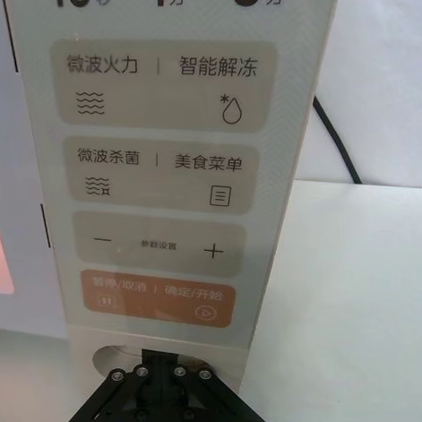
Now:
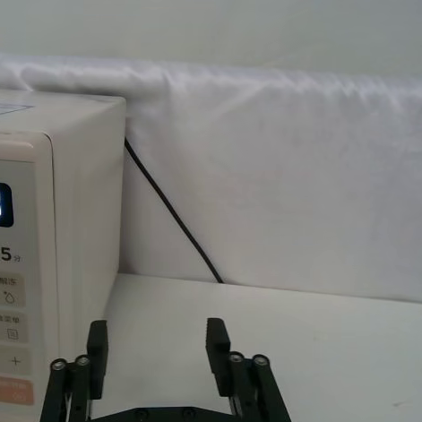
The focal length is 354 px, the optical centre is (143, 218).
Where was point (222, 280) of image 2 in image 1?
[361, 181]
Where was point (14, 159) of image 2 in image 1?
out of view
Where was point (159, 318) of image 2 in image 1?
[295, 224]
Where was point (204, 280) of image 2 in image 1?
[336, 181]
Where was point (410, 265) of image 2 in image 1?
out of view
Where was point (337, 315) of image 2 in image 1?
out of view
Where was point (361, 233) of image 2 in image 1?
out of view
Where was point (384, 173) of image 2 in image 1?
out of view
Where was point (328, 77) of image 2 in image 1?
out of view
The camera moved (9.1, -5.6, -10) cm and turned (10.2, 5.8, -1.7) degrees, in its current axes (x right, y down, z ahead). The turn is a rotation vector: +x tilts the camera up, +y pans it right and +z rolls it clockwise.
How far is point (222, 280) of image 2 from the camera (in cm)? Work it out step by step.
In image 1: (361, 181)
Lens distortion: small
Without the rotation = (361, 181) rotated by (-10.2, -5.8, 1.7) degrees = (314, 250)
Disparity in x = 314 − 222 = 92 px
Pixels from centre = 314 − 143 = 171 px
Depth = (focal length × move right − pixels from centre × move ahead) / disparity = (354 × 9.1 − 171 × (-10)) / 92 = (3221.4 − (-1710)) / 92 = 4931.4 / 92 = 53.6 cm
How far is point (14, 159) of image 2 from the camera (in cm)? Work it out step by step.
In image 1: out of view, so can't triangulate
Estimated depth ≈ 16.9 cm
